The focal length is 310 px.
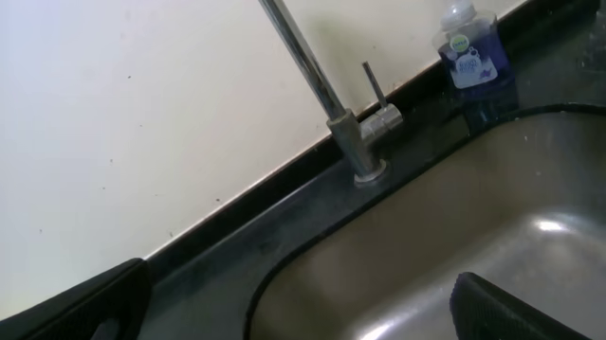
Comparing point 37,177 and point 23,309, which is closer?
point 37,177

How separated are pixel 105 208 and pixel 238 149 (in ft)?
0.73

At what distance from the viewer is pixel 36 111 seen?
41.3 centimetres

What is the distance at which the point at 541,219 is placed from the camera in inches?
15.70

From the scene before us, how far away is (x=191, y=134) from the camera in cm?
46.0

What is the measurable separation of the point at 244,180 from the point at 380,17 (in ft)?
1.07

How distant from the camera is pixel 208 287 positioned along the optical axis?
0.43 meters

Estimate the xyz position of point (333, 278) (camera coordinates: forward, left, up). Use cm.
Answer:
(39.2, -3.8, -13.8)

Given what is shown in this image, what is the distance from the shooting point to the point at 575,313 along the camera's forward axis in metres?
0.32

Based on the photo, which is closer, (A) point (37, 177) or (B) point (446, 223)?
(B) point (446, 223)

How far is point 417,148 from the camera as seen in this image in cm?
41.0

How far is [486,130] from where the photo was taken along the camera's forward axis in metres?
0.37

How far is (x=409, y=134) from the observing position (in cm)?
44.8

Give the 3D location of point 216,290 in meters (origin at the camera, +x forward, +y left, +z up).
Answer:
(0.411, 0.115, -0.161)

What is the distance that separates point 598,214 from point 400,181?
22.4 centimetres

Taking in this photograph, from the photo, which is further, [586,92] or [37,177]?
[37,177]

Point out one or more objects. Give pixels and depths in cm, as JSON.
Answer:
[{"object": "blue soap bottle", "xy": [466, 52], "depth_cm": 41.4}, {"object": "chrome faucet", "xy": [325, 90], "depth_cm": 37.5}]

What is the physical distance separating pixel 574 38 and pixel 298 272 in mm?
466
